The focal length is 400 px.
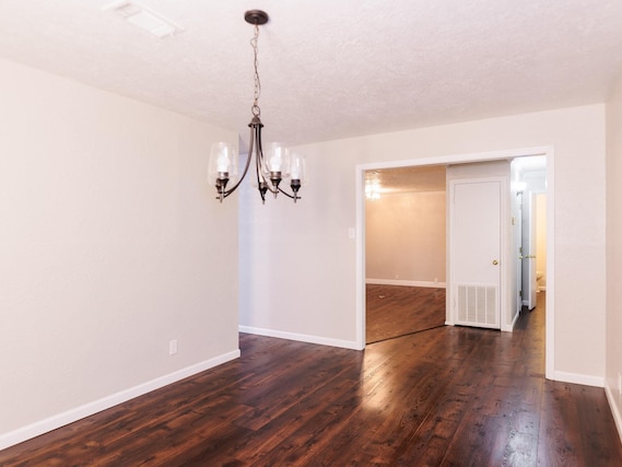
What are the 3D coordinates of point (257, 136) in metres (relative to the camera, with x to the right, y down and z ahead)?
(-0.30, -0.55, 2.27)

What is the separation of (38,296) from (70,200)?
687 mm

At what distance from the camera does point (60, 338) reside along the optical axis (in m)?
2.80

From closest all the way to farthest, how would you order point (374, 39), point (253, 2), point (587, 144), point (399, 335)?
point (253, 2) < point (374, 39) < point (587, 144) < point (399, 335)

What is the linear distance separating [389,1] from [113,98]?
2.27 m

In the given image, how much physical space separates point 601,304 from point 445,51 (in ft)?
8.32

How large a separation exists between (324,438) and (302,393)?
760mm

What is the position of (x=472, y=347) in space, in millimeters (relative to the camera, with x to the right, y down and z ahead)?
(1860, 1306, 4623)

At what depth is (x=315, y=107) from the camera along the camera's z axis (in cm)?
347

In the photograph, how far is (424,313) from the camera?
656 cm

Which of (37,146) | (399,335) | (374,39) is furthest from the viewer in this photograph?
(399,335)

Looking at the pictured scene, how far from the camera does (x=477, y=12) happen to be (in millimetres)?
1973

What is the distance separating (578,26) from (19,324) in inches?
145

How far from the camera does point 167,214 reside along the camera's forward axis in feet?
11.8

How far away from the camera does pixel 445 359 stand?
419cm

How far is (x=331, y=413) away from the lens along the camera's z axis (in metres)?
2.95

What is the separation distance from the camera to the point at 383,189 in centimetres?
938

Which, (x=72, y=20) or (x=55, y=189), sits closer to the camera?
(x=72, y=20)

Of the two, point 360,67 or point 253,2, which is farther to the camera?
point 360,67

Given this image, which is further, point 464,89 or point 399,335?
point 399,335

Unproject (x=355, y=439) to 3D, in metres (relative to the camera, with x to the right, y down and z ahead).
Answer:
(0.29, 1.32, 2.58)

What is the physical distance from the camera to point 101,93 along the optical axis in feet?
10.00

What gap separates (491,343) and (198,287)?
342 cm
